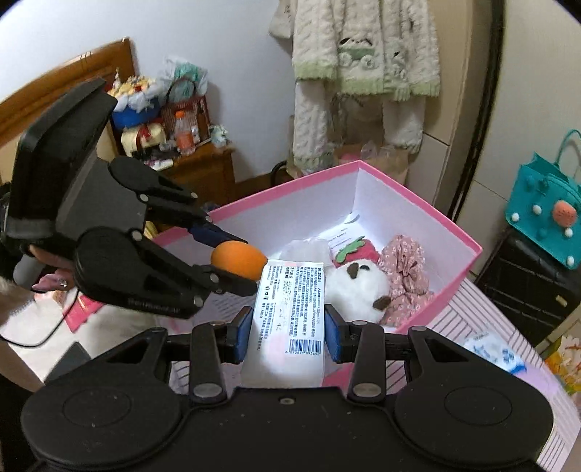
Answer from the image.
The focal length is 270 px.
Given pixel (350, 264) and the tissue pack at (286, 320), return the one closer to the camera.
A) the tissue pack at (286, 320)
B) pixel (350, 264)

A

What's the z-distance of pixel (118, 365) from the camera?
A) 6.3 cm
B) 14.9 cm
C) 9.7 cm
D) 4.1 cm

A

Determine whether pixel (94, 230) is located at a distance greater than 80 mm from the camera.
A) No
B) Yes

B

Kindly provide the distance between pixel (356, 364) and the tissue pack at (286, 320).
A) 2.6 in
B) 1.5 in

A

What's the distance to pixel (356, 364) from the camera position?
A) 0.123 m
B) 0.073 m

B

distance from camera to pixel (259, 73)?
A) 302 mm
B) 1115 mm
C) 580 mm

B

